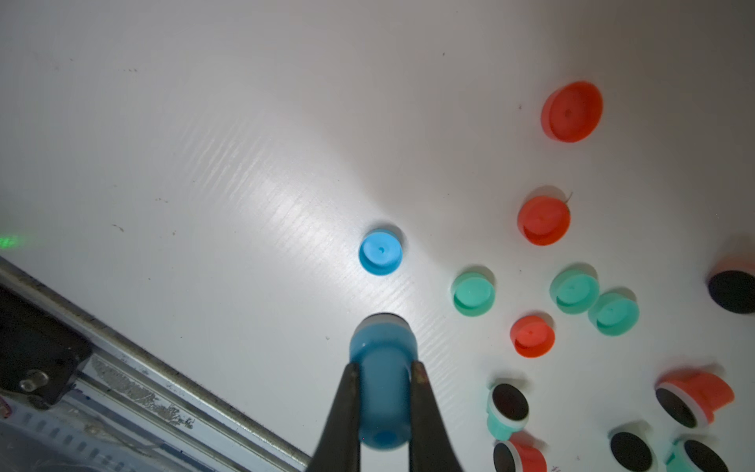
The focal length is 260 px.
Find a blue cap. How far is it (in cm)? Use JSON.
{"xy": [381, 253], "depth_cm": 16.1}
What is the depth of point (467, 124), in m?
0.14
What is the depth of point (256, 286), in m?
0.17
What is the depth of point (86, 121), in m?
0.14
